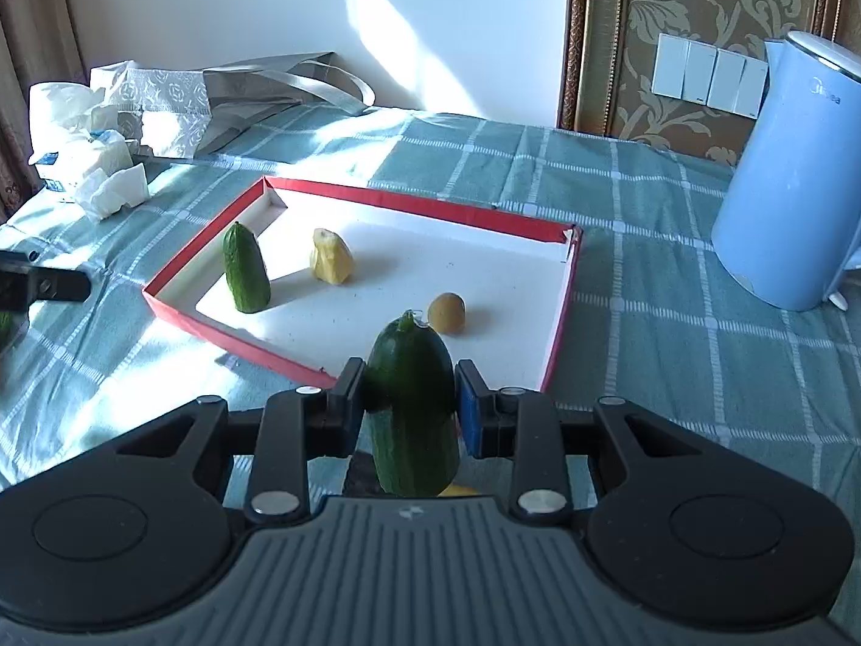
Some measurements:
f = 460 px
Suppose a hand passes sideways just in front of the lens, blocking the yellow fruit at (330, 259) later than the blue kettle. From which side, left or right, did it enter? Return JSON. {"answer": "right"}
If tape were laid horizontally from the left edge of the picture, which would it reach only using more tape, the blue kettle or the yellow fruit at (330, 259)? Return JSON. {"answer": "the blue kettle"}
